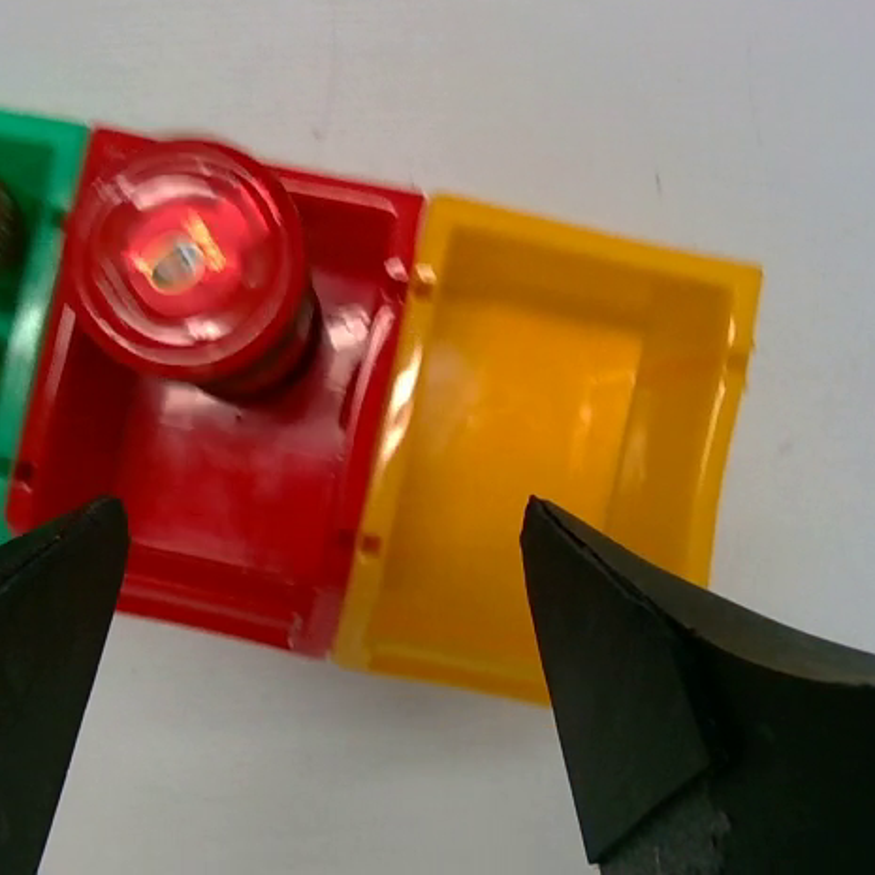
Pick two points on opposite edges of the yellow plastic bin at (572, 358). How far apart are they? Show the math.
Physical size ~ 11.9 cm
Edge pixels: (382, 428), (717, 499)
Size in the image = sqrt((717 - 382)**2 + (499 - 428)**2) = 342 px
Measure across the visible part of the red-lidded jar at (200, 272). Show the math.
Physical size ~ 6.3 cm
Edge pixels: (166, 376), (241, 153)
Size in the image = sqrt((241 - 166)**2 + (376 - 153)**2) = 235 px
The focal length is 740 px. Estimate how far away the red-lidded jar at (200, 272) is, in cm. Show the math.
Distance = focal length * physical size / size in the image = 740 * 6.3 / 235 = 19.8 cm
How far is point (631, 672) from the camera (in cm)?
9.1
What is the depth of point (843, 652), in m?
0.076
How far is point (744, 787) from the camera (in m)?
0.065
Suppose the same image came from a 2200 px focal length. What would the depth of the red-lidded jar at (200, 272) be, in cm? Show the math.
Distance = focal length * physical size / size in the image = 2200 * 6.3 / 235 = 59.0 cm
